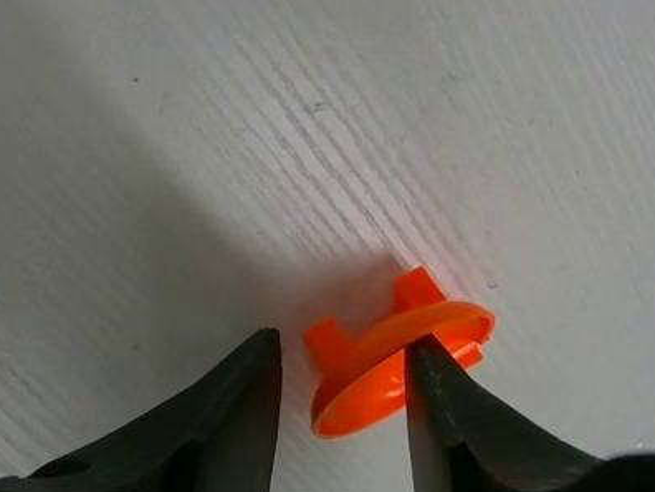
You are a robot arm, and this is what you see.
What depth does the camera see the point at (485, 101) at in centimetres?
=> Roughly 15.6 centimetres.
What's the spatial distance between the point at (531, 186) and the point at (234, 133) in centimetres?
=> Roughly 7.7 centimetres.
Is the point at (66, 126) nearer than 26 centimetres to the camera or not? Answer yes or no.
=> Yes.
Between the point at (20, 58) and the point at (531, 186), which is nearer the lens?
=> The point at (20, 58).
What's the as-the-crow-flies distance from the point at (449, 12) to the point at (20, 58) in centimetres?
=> Roughly 9.1 centimetres.
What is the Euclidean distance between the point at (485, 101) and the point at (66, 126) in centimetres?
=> Roughly 9.3 centimetres.
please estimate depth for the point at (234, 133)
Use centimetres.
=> Roughly 14.1 centimetres.
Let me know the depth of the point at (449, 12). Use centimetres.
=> Roughly 14.9 centimetres.
